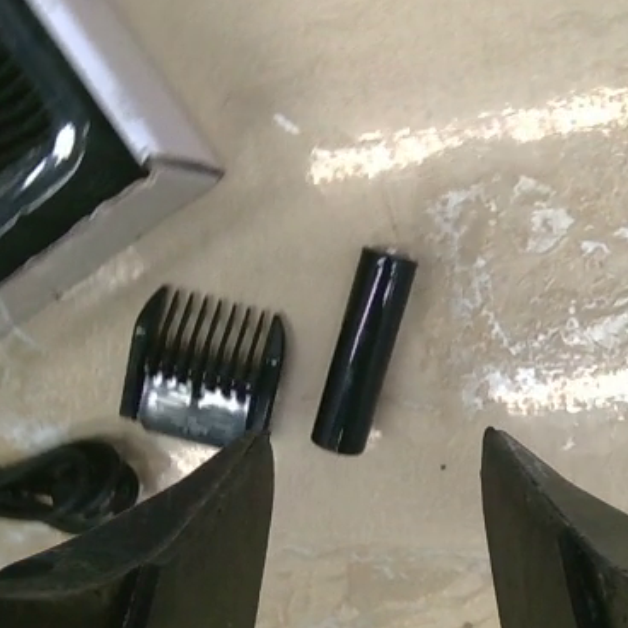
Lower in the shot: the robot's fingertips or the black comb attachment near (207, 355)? The robot's fingertips are lower in the shot.
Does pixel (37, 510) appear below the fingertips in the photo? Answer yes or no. Yes.
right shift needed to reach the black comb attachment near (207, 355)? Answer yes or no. No
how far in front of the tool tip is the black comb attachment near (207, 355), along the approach Along the gripper's pointing direction, the black comb attachment near (207, 355) lies ahead of the fingertips by 5.9 cm.
